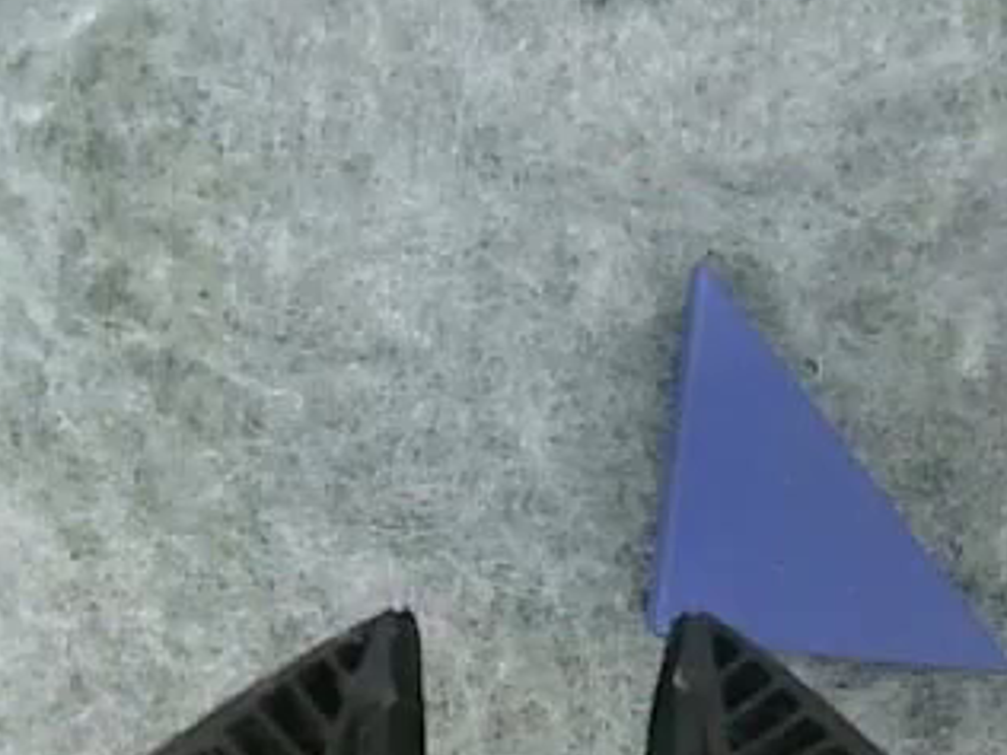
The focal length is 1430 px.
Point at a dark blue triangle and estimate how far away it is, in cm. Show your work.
Position in the image: (782, 543)
Endpoints: (650, 623), (860, 462)
Span in pixels = √((860 − 650)² + (623 − 462)²) = 265 px
Actual span ≈ 3.4 cm
Distance = focal length × actual span / span in pixels = 1430 × 3.4 / 265 = 18.3 cm
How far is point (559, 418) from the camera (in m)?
0.187
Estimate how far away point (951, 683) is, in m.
0.192
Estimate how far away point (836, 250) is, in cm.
18.9
